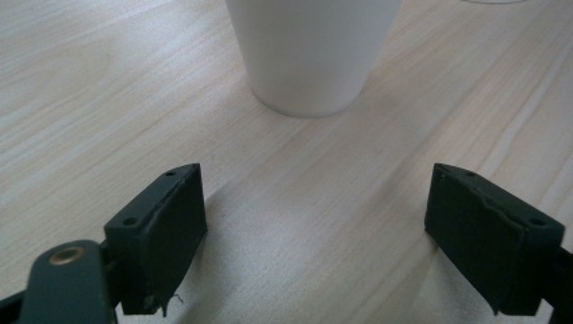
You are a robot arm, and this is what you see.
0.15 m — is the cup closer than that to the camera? Yes
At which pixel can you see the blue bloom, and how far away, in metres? No blue bloom in this image
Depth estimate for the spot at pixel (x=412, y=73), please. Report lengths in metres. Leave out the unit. 0.145
